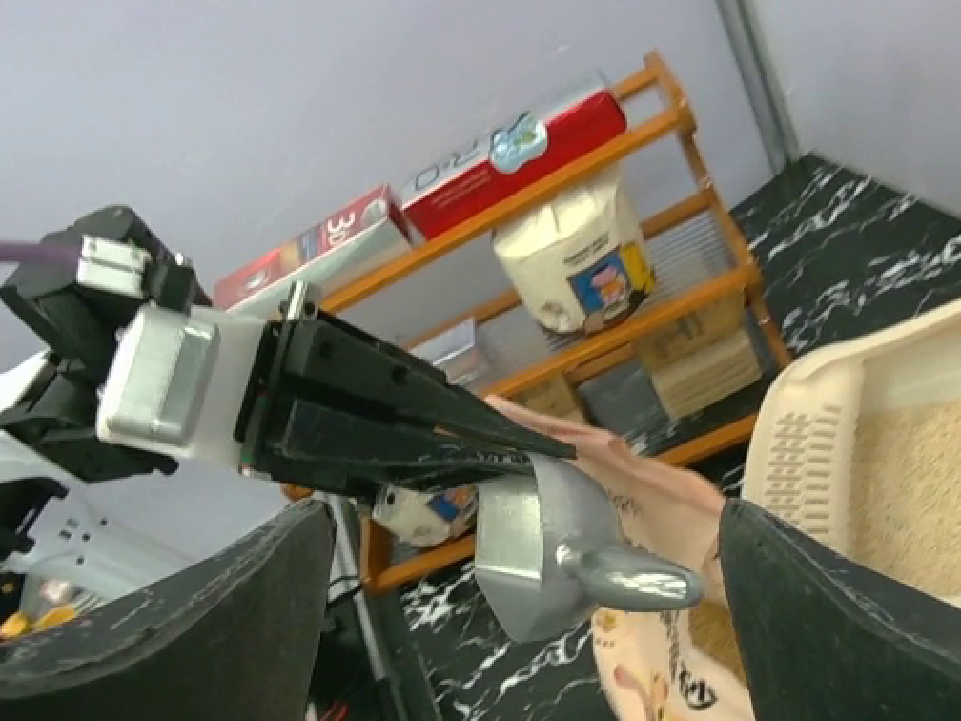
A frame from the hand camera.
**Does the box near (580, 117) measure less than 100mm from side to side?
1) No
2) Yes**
2) Yes

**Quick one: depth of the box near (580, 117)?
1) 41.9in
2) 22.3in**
2) 22.3in

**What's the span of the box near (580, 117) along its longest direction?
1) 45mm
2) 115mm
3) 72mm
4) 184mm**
4) 184mm

